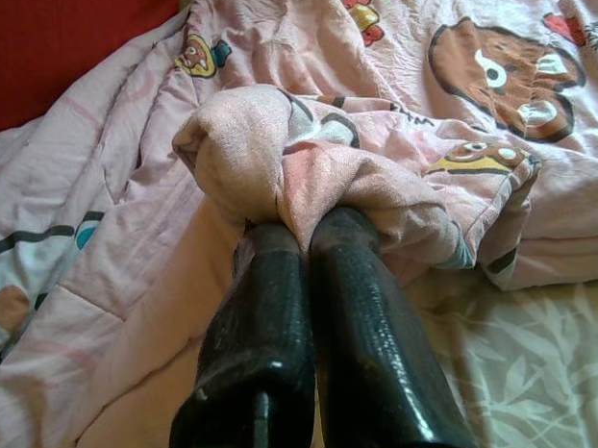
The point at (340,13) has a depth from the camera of 55.6 cm.
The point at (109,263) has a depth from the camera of 33.5 cm.
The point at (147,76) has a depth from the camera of 47.3 cm.
